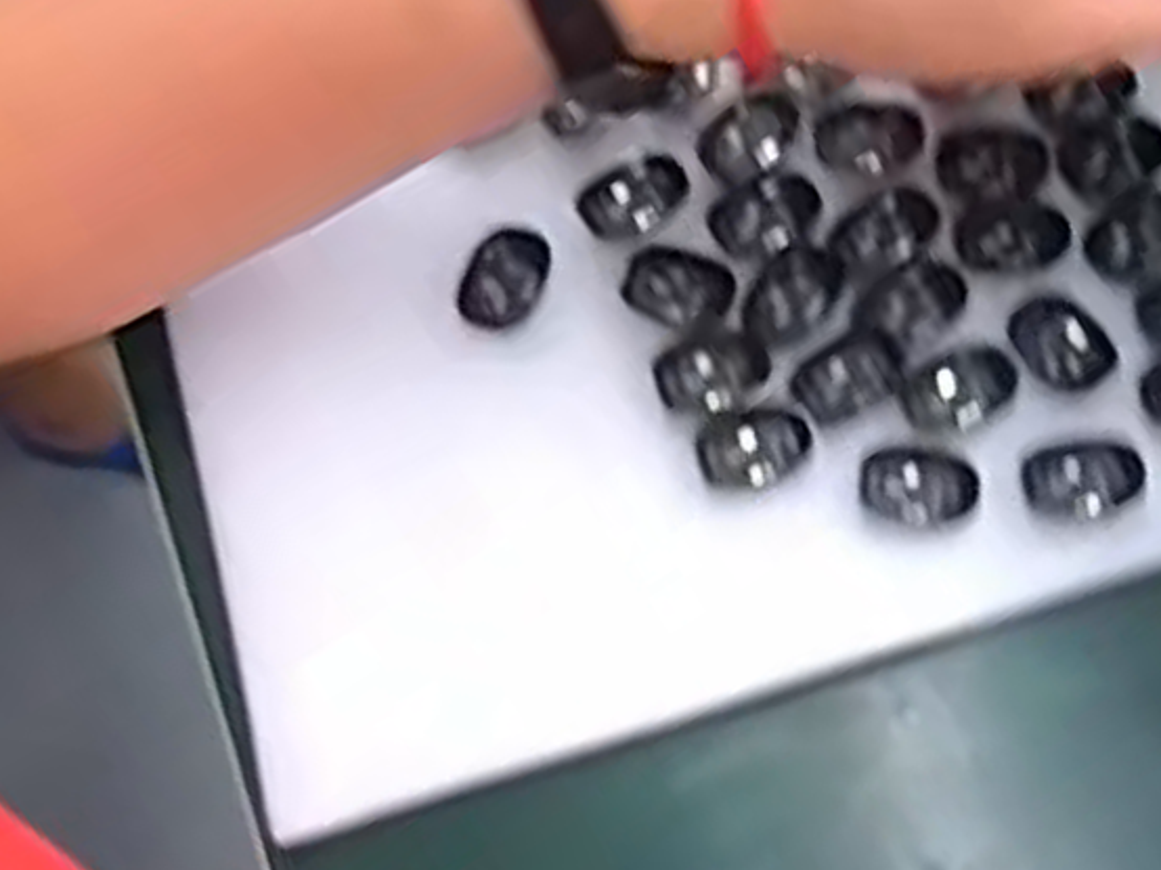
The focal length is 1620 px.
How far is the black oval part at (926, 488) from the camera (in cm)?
37.4
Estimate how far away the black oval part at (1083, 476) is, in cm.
37.3
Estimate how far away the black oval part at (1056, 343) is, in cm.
38.3
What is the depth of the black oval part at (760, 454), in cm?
38.1
